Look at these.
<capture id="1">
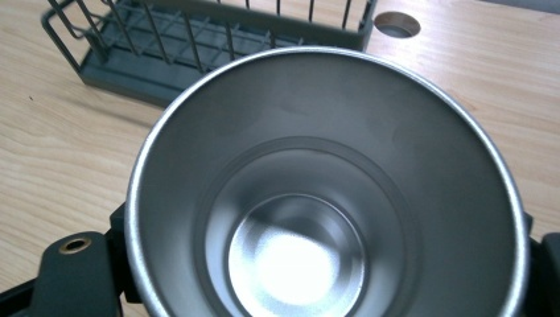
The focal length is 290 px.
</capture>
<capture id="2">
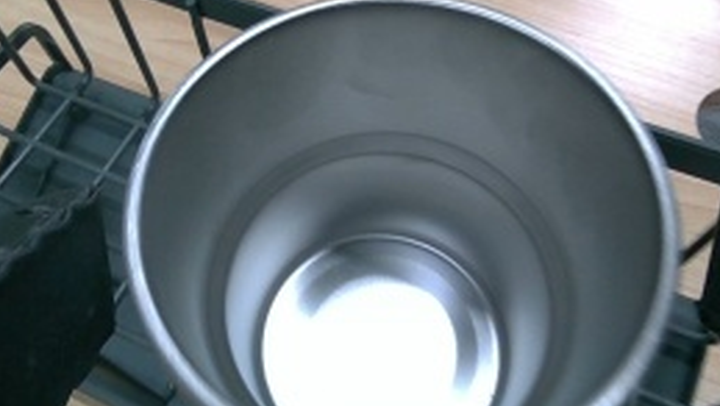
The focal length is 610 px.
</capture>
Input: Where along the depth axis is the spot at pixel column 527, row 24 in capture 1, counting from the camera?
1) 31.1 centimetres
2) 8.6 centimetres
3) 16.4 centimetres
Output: 1) 31.1 centimetres
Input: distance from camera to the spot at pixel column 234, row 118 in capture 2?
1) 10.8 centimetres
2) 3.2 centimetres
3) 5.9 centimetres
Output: 1) 10.8 centimetres
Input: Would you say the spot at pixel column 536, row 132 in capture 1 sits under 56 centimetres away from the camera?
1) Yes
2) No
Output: 1) Yes
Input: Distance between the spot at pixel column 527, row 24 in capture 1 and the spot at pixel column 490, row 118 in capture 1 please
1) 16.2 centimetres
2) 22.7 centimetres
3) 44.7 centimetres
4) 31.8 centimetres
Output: 1) 16.2 centimetres
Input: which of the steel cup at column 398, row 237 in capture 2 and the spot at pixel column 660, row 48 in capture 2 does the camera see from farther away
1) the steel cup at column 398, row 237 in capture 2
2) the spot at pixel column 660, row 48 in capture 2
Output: 2) the spot at pixel column 660, row 48 in capture 2
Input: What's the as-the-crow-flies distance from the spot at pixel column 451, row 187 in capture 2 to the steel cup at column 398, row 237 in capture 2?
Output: 1.7 centimetres
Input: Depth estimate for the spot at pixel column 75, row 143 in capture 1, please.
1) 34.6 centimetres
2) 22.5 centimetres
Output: 2) 22.5 centimetres
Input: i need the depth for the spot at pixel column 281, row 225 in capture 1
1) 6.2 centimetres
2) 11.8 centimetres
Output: 2) 11.8 centimetres
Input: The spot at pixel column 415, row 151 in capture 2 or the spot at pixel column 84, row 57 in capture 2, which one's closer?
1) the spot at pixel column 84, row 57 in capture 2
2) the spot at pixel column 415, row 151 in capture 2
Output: 2) the spot at pixel column 415, row 151 in capture 2
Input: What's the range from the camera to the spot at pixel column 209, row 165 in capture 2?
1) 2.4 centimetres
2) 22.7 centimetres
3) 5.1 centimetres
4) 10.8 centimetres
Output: 4) 10.8 centimetres
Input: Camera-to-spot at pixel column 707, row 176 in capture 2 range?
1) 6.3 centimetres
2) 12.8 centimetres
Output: 2) 12.8 centimetres
